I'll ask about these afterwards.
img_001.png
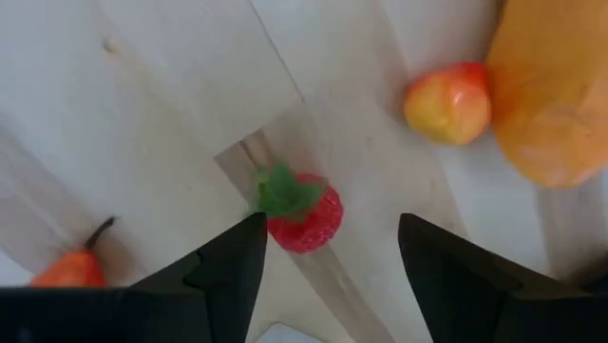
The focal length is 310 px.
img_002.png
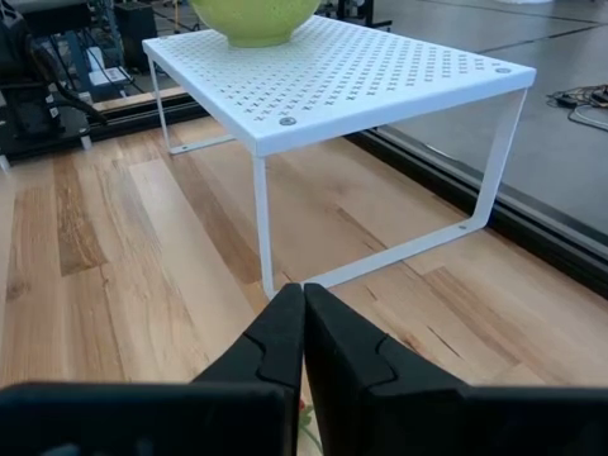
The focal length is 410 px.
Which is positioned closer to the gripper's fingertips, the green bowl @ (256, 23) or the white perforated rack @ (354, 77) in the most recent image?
The white perforated rack.

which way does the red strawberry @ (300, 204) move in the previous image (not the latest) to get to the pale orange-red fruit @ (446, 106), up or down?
Up.

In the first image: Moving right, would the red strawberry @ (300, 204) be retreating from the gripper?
No.

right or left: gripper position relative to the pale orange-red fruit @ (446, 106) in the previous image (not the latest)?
Left.

